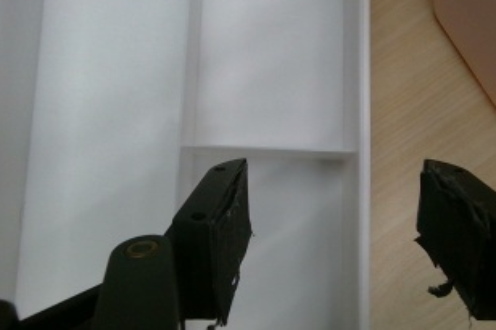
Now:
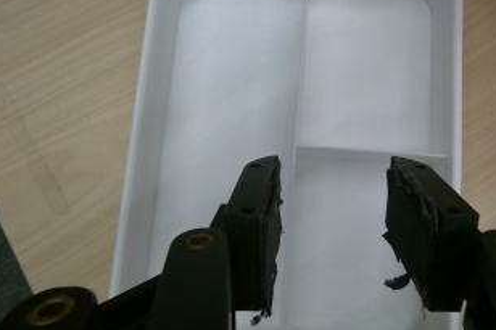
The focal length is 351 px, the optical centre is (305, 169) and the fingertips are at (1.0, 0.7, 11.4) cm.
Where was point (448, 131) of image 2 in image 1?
[356, 123]
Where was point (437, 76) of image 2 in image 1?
[348, 62]
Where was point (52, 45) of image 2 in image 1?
out of view
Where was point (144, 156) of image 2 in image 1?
out of view
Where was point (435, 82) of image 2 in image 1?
[346, 69]
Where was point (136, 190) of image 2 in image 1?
out of view
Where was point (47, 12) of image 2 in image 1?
out of view
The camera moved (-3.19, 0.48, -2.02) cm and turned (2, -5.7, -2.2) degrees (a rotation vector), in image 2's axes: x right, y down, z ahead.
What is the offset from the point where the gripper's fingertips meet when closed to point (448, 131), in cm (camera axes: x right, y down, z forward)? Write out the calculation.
Same point in image 1: (356, 123)
Lens distortion: small
With the camera's turn undone = (356, 123) rotated by (-2, 5.7, 2.2) degrees = (394, 137)
Shift in x = 394 - 448 = -54 px
Pixels from centre = 394 - 305 = 89 px
Depth = (focal length · move right - pixels from centre · move ahead) / shift = (351 · (-3.19) - 89 · (-2.02)) / (-54) = (-1119.69 - (-179.78)) / (-54) = -939.91 / (-54) = 17.4 cm
Right of the camera = (x - centre x) · depth / focal length = (448 - 305) · 17.4 / 351 = 7.1 cm
Down from the camera = (y - centre y) · depth / focal length = (131 - 169) · 17.4 / 351 = -1.9 cm
Offset = (right, down, depth) - fingertips = (7.1, -1.9, 17.4) - (1.0, 0.7, 11.4) = (6.1, -2.6, 6.0) cm
If I closed now, would that point be between the fingertips? no
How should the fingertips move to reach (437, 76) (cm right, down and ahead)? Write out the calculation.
Same point in image 1: (348, 62)
Lens distortion: small
With the camera's turn undone = (348, 62) rotated by (-2, 5.7, 2.2) degrees = (387, 76)
Shift in x = 387 - 437 = -50 px
Pixels from centre = 387 - 305 = 82 px
Depth = (focal length · move right - pixels from centre · move ahead) / shift = (351 · (-3.19) - 82 · (-2.02)) / (-50) = (-1119.69 - (-165.64)) / (-50) = -954.05 / (-50) = 19.1 cm
Right of the camera = (x - centre x) · depth / focal length = (437 - 305) · 19.1 / 351 = 7.2 cm
Down from the camera = (y - centre y) · depth / focal length = (76 - 169) · 19.1 / 351 = -5.1 cm
Offset = (right, down, depth) - fingertips = (7.2, -5.1, 19.1) - (1.0, 0.7, 11.4) = (6.2, -5.8, 7.7) cm
If I closed now, would that point be between the fingertips? no
